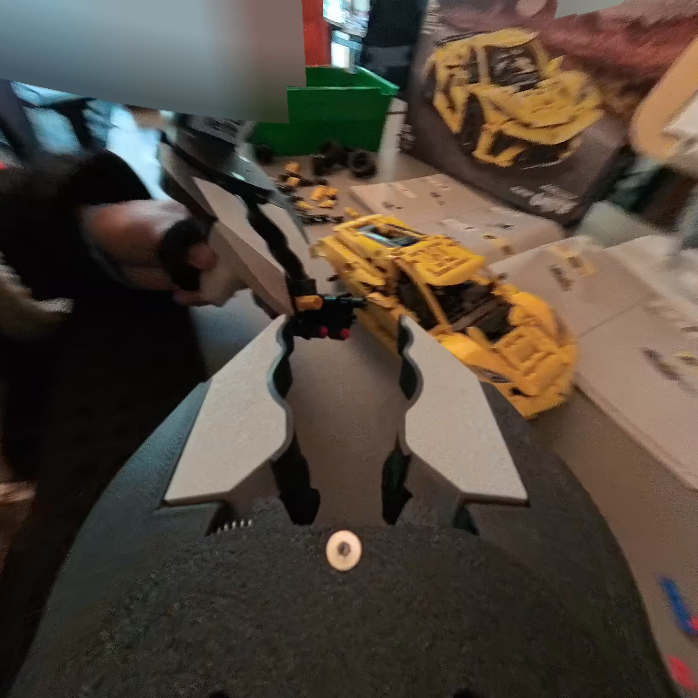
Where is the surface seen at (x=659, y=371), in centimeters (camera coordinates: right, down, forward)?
(29.0, 2.1, 27.3)

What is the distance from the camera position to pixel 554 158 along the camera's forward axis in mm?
416

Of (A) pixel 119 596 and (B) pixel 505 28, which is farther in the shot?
(B) pixel 505 28

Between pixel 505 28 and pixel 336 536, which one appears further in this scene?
pixel 505 28

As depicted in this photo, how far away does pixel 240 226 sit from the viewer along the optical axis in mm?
164

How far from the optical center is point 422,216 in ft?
1.428

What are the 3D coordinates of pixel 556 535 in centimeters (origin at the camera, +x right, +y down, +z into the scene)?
(3.9, 3.5, 5.5)

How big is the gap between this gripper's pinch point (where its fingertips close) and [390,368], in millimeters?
119

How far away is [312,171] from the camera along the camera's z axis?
0.513 meters

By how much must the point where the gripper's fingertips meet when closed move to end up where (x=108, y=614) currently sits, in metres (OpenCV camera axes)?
(-0.036, 0.056, -0.107)

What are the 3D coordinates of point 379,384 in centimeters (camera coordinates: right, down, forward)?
(2.6, 3.0, 24.9)

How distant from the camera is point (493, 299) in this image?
26.3 cm

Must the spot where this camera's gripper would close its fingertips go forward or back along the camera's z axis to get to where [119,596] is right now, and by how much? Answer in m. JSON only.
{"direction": "back", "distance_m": 0.105}

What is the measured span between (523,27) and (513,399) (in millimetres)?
514

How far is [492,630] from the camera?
0.135 feet

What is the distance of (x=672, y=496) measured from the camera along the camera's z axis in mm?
205

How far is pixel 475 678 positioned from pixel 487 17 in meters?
0.666

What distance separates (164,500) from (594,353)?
0.352 metres

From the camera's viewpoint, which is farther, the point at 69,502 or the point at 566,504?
the point at 69,502

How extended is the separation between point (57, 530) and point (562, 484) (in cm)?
22.9

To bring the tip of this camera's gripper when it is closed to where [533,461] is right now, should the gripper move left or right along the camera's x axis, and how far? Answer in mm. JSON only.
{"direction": "right", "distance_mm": 44}

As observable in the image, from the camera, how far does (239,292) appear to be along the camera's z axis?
1.024 ft

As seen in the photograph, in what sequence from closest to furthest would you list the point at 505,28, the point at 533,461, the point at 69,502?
the point at 533,461, the point at 69,502, the point at 505,28

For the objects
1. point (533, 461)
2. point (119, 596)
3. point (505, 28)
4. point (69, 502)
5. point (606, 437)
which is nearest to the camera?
point (119, 596)

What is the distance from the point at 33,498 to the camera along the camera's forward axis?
0.535 feet

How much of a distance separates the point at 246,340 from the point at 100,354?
107 mm

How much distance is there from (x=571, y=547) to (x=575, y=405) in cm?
24.5
